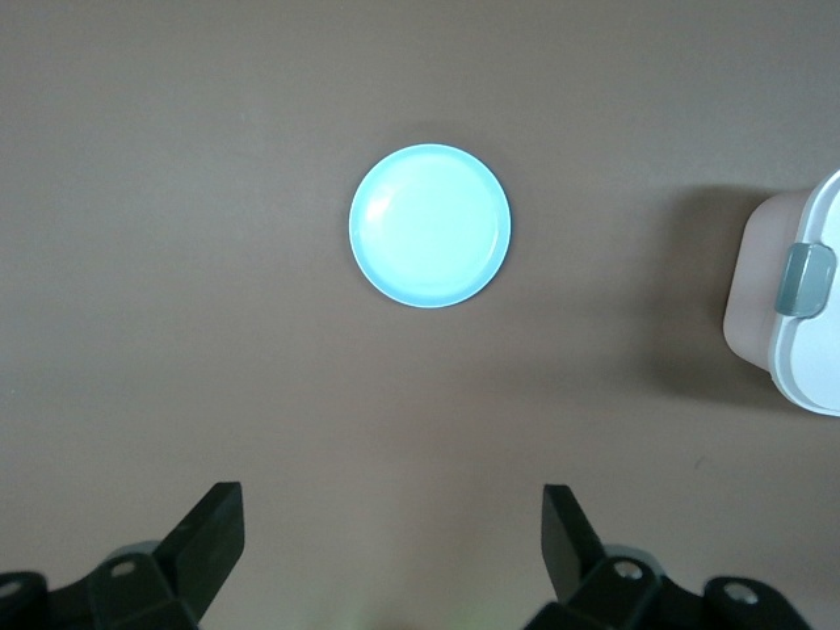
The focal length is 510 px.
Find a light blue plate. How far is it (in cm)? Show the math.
Position in the image: (429, 210)
Opposite edges: (429, 145), (429, 307)
Apparent span = 307 - 145 = 162 px
Actual span ≈ 18.6 cm
Distance = focal length * actual span / apparent span = 510 * 18.6 / 162 = 58.6 cm
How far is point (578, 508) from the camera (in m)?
0.133
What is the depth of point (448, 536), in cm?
66.5
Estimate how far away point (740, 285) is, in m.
0.570
